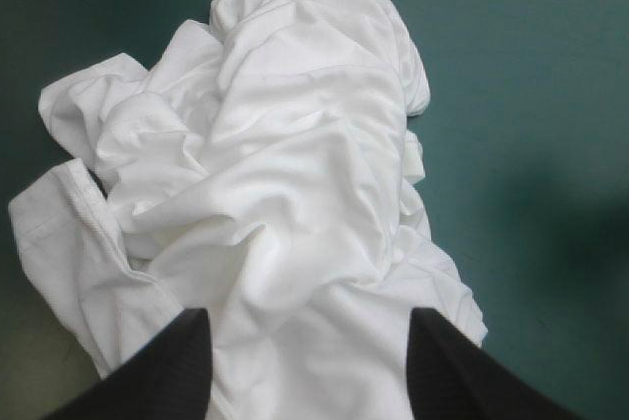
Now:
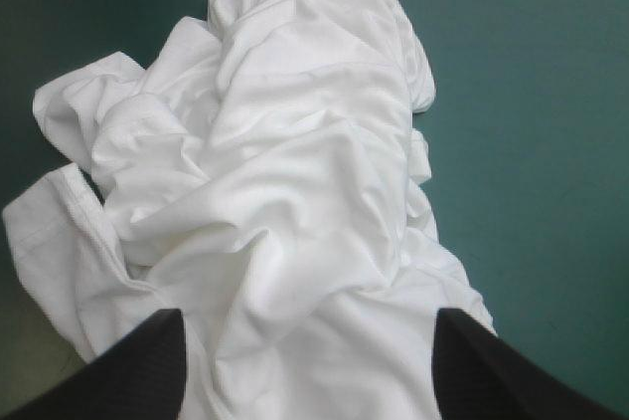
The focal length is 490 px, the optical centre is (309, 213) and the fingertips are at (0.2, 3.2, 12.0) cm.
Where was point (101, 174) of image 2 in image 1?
[105, 169]
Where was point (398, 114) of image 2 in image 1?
[393, 116]
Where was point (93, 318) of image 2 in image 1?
[95, 309]
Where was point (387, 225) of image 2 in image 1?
[380, 220]
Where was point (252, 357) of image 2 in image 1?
[249, 347]
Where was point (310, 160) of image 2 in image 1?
[307, 157]
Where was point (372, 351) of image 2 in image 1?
[364, 341]
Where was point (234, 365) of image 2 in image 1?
[231, 354]
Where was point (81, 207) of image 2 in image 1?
[86, 200]
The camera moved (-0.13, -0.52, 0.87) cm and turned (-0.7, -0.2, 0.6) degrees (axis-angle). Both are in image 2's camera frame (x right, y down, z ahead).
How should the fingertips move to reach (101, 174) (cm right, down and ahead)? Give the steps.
Same point in image 1: (105, 169)
Lens distortion: small
Corrected for the turn = (105, 169) rotated by (0.7, 0.2, -0.6) degrees = (106, 165)
Shift in y = 165 - 174 = -9 px, too small to triangulate
Depth by eye ≈ 23.3 cm
Right of the camera = (x - centre x) * depth / focal length = (101 - 309) * 23.3 / 490 = -9.9 cm
Down from the camera = (y - centre y) * depth / focal length = (174 - 213) * 23.3 / 490 = -1.9 cm
Offset = (right, down, depth) - fingertips = (-9.9, -1.9, 23.3) - (0.2, 3.2, 12.0) = (-10.1, -5.1, 11.3) cm
Is that point where the fingertips would close? no
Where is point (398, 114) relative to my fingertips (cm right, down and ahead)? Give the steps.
Same point in image 1: (393, 116)
Lens distortion: small
Corrected for the turn = (393, 116) rotated by (0.7, 0.2, -0.6) degrees = (394, 109)
Shift in y = 109 - 114 = -5 px, too small to triangulate
Depth by eye ≈ 24.4 cm
Right of the camera = (x - centre x) * depth / focal length = (398 - 309) * 24.4 / 490 = 4.4 cm
Down from the camera = (y - centre y) * depth / focal length = (114 - 213) * 24.4 / 490 = -4.9 cm
Offset = (right, down, depth) - fingertips = (4.4, -4.9, 24.4) - (0.2, 3.2, 12.0) = (4.2, -8.1, 12.4) cm
Is that point where the fingertips would close? no
